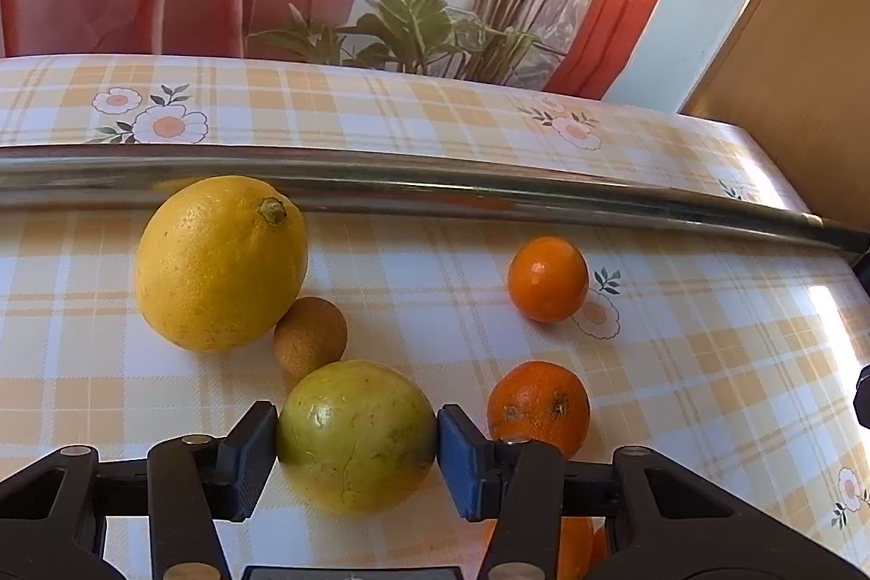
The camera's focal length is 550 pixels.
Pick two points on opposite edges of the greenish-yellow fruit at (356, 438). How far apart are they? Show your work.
True span ~ 4.0 cm
Opposite edges: (356, 360), (356, 514)
Span in the image = 514 - 360 = 154 px
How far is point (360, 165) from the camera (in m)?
0.234
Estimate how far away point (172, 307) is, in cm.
15.8
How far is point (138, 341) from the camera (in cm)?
18.7
